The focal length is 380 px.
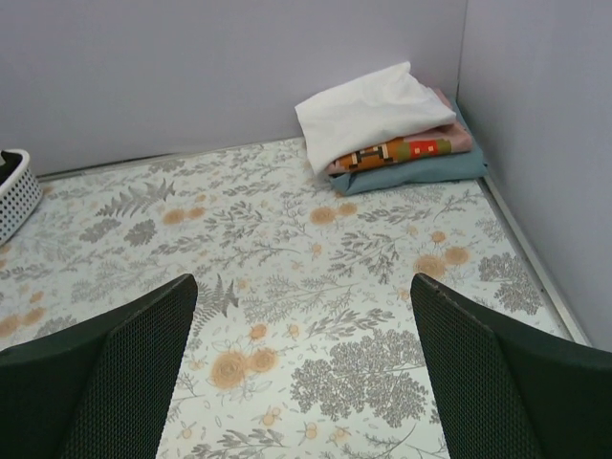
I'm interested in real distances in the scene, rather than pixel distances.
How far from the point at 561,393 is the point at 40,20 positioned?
832 mm

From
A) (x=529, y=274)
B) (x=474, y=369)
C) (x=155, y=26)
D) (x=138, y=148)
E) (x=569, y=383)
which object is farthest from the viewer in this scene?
(x=138, y=148)

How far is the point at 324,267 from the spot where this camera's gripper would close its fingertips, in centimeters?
37.0

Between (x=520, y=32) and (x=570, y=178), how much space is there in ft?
0.666

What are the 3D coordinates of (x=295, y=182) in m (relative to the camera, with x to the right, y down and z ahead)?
(-0.018, -0.090, 0.655)

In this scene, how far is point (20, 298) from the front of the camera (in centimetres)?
57.9

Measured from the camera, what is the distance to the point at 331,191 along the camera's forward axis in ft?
2.036

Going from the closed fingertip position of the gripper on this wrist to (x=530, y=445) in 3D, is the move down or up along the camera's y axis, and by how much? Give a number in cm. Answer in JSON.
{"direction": "down", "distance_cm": 2.1}

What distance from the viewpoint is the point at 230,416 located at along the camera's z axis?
402 millimetres

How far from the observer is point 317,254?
53.4cm

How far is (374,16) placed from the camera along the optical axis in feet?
2.053

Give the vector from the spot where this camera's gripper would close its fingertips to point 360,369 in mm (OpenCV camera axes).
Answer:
(61, 130, 263)

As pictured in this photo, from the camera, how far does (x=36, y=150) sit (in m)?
0.809

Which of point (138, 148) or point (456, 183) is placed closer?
point (456, 183)

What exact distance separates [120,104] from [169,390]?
0.758 m

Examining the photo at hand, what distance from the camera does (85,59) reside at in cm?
66.7

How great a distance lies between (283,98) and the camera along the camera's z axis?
729mm

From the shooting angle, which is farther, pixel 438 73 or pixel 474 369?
pixel 438 73

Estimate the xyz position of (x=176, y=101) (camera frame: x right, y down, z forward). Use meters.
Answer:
(-0.255, -0.258, 0.732)

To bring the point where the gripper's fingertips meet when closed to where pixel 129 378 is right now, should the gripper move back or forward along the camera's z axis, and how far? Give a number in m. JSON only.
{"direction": "back", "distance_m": 0.056}

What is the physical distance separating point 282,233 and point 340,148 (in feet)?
0.527

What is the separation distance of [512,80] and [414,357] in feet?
1.288

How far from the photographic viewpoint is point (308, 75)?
695mm

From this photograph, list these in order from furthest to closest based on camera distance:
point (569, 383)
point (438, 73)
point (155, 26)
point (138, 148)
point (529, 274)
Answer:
point (138, 148)
point (438, 73)
point (155, 26)
point (529, 274)
point (569, 383)

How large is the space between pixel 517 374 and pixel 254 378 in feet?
1.285

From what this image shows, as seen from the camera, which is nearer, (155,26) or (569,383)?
(569,383)

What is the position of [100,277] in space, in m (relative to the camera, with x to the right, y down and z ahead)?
(-0.319, 0.068, 0.579)
